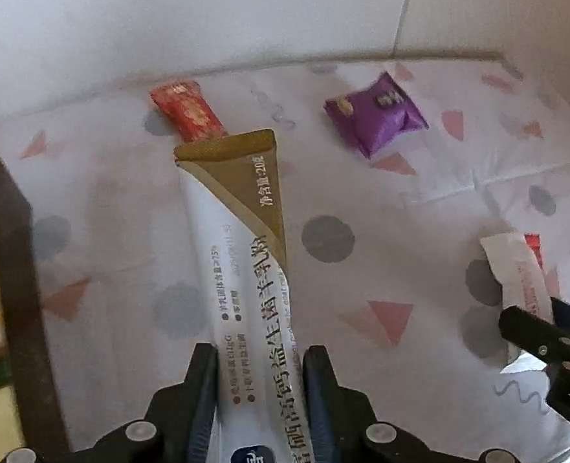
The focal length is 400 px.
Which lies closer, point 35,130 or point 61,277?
point 61,277

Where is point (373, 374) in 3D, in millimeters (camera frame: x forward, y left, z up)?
(184, -45, -70)

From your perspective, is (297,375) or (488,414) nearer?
(297,375)

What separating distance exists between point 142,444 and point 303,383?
2.13 inches

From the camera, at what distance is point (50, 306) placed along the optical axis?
0.610ft

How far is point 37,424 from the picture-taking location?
124mm

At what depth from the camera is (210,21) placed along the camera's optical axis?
28.5cm

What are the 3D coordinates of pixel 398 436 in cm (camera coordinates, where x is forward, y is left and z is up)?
(7.4, -2.5, -4.3)

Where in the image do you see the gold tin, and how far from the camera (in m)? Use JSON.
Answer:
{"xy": [16, 215], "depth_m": 0.188}

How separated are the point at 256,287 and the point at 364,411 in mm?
55

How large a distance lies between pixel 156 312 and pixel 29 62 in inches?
9.23

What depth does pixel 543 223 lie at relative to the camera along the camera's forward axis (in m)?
0.25

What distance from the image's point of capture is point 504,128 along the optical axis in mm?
306

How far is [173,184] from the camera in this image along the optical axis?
0.785 ft

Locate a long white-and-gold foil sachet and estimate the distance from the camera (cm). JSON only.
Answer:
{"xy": [246, 318], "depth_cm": 12.2}

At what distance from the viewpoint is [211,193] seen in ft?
0.45

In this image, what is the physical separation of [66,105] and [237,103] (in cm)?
14.6

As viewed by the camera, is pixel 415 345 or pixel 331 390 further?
pixel 415 345

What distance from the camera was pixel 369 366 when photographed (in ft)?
0.61
